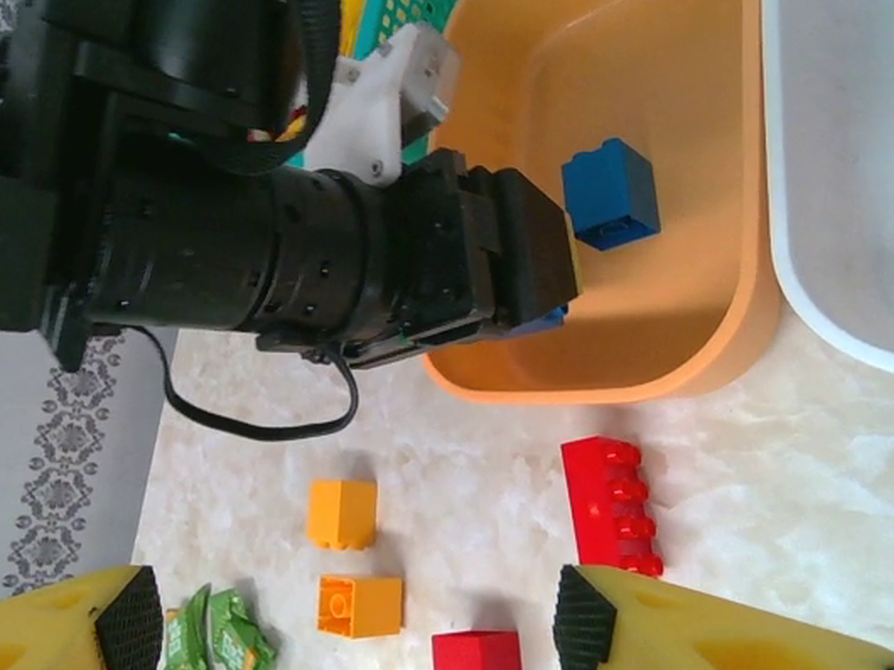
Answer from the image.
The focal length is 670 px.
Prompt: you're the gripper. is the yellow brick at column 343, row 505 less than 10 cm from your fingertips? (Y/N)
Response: N

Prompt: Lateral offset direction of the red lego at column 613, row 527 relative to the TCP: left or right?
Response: right

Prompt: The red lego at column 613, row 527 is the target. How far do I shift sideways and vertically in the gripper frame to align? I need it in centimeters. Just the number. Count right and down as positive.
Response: 10.8, 11.7

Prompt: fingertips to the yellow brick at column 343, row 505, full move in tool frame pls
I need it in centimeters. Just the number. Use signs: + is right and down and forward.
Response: -0.8, 19.6, 26.1

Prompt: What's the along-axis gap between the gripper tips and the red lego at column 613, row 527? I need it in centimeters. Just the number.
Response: 14.9

